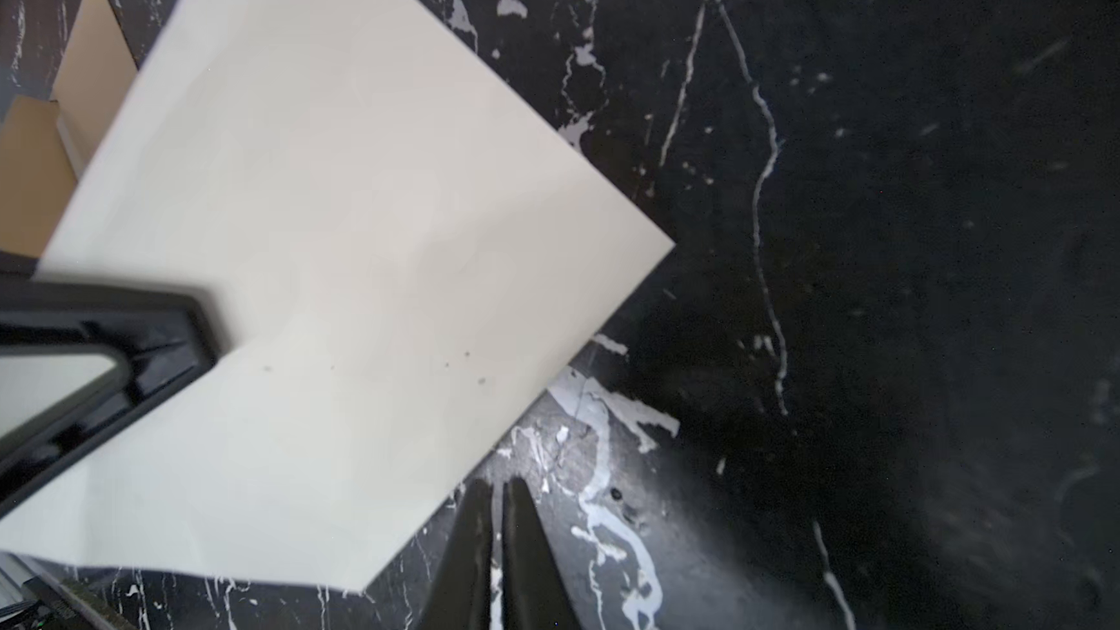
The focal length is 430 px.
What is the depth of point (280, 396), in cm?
9.9
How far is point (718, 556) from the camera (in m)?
0.105
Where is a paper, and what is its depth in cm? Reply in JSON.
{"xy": [325, 173], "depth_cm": 8.6}
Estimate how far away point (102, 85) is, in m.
0.279
